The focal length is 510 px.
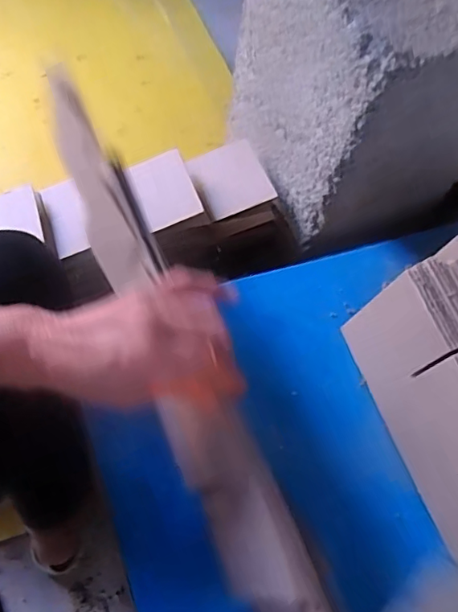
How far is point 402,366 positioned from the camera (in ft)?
1.47

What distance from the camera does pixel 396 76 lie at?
454 mm

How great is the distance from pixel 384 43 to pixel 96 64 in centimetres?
80.9

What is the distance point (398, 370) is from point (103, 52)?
3.172 ft

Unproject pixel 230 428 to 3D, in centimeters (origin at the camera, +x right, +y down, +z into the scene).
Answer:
(0.0, 10.1, 39.9)

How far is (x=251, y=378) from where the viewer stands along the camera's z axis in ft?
1.56

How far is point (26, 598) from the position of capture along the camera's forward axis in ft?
2.01

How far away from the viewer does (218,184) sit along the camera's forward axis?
62.3 cm

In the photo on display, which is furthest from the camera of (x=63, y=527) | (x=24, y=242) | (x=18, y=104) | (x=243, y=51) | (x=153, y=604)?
(x=18, y=104)

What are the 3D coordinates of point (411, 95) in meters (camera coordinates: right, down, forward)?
(0.147, -0.166, 0.472)

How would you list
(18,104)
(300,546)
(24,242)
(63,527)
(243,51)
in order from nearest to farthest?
1. (300,546)
2. (24,242)
3. (63,527)
4. (243,51)
5. (18,104)

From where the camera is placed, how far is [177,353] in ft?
0.97

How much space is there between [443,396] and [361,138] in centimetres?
24.1

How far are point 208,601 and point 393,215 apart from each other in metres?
0.49

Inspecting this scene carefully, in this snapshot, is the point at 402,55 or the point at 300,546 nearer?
the point at 300,546

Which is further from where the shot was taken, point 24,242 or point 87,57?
point 87,57

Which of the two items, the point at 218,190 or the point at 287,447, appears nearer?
the point at 287,447

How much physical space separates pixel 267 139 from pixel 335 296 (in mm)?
231

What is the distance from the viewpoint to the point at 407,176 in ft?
1.93

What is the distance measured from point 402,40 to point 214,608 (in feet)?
1.55

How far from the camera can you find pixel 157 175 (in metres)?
0.64

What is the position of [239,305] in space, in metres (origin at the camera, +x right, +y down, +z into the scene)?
(0.008, 0.004, 0.497)

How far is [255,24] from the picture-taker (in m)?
0.61
